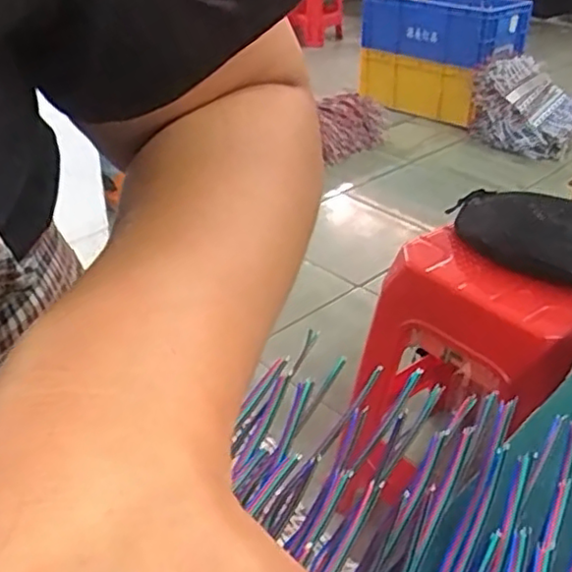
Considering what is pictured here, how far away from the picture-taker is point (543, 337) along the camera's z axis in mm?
731

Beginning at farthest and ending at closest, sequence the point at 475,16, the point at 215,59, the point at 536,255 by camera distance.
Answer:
1. the point at 475,16
2. the point at 536,255
3. the point at 215,59

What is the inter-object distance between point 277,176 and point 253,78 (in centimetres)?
4.5

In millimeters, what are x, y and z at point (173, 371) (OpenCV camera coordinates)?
(-26, 20, 155)

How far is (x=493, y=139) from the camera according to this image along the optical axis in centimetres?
255.0

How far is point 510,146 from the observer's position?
8.240 feet

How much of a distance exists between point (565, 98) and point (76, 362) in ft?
8.870

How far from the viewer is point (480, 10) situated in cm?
253.7

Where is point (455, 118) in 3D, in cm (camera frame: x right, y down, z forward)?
(68.7, -67.7, 265.3)

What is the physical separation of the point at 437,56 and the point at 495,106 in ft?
1.033

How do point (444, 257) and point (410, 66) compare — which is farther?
point (410, 66)

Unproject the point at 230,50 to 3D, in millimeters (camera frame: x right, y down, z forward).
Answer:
(-18, -80, 230)

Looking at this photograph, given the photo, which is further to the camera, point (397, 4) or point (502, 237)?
point (397, 4)

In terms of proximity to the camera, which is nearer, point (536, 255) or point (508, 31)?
point (536, 255)

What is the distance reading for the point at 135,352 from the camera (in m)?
0.153

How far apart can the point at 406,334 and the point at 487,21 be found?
6.637 feet

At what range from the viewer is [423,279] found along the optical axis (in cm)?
82.4

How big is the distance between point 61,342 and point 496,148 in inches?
103.11

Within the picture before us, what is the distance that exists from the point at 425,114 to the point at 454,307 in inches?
83.10

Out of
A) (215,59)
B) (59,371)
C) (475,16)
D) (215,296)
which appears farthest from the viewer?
(475,16)

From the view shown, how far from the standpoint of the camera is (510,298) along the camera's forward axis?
2.613ft

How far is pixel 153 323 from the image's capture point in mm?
161

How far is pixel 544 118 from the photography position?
2.437m
